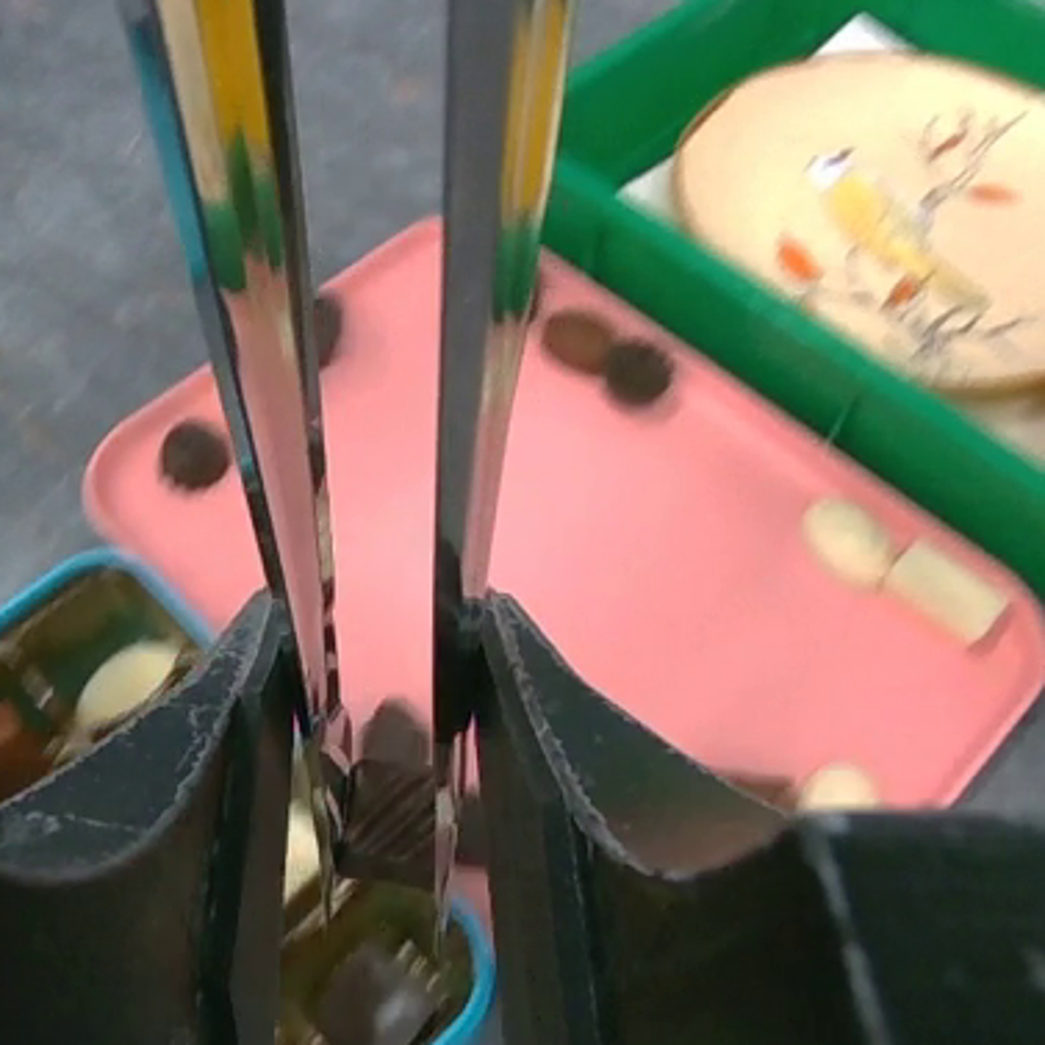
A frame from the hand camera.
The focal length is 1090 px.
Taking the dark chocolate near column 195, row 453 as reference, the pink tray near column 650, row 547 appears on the right side in the photo.
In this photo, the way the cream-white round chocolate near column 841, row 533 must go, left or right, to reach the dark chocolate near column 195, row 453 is left.
